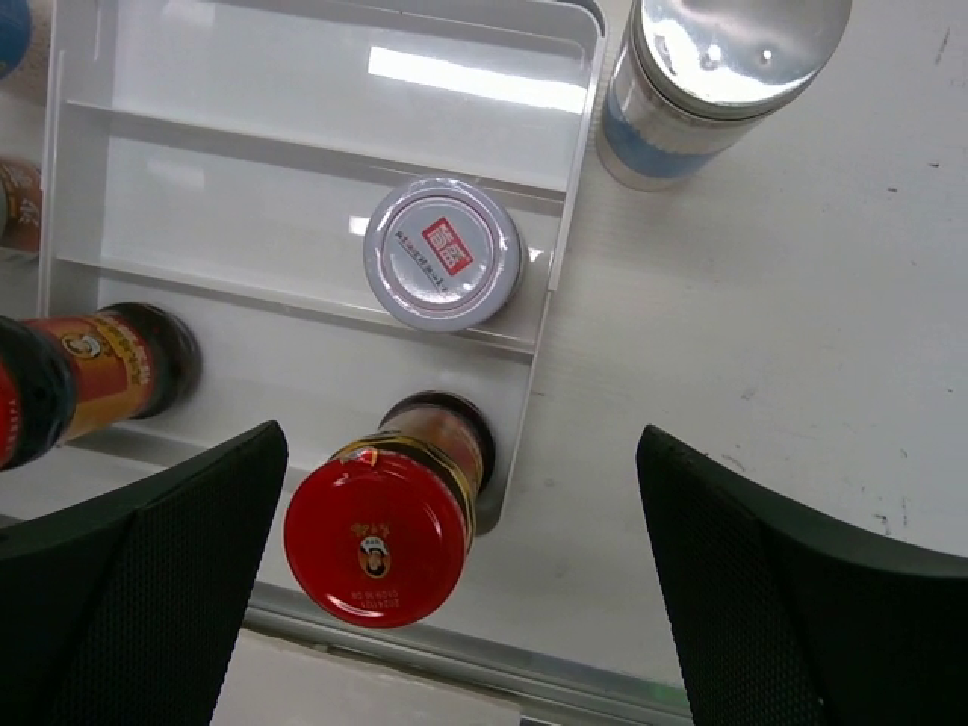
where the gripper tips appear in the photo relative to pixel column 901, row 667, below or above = above
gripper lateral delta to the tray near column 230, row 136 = left: 0.137m
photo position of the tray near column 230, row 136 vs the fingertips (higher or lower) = higher
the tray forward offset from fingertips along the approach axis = 0.226m
